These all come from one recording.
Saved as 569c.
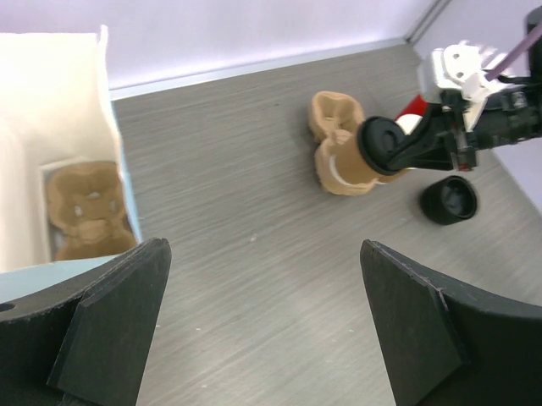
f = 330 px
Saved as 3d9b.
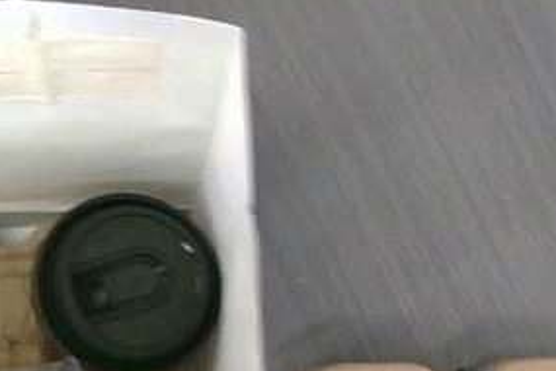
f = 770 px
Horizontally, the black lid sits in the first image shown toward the right.
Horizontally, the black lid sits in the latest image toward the left.
